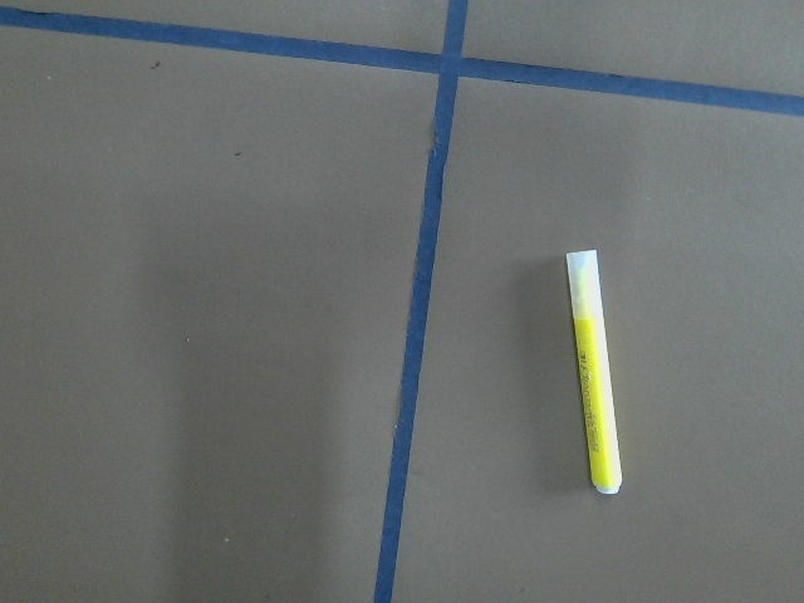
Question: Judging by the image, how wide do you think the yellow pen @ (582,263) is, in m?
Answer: 0.016 m

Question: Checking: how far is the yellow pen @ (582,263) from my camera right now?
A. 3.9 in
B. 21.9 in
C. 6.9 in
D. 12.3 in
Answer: D. 12.3 in

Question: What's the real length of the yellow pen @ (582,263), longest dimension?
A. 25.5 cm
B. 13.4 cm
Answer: B. 13.4 cm

